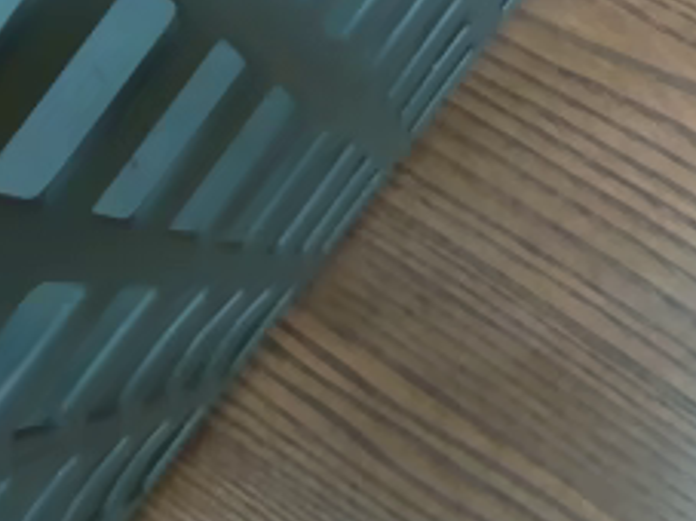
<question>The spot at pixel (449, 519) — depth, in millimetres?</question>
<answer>Roughly 280 mm.</answer>
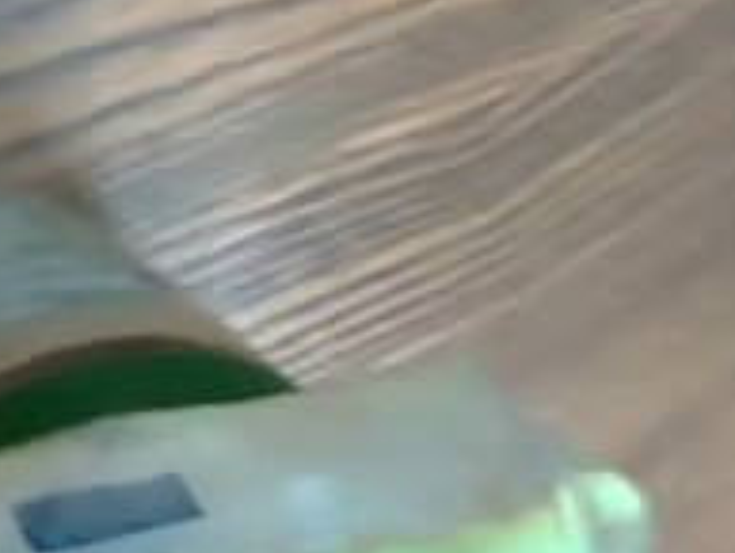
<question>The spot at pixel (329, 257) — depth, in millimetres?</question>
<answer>Roughly 212 mm.</answer>
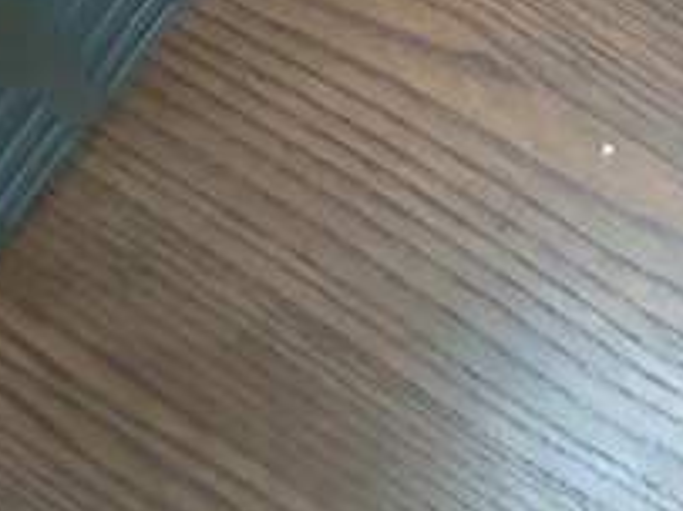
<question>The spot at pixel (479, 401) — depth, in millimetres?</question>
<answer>Roughly 282 mm.</answer>
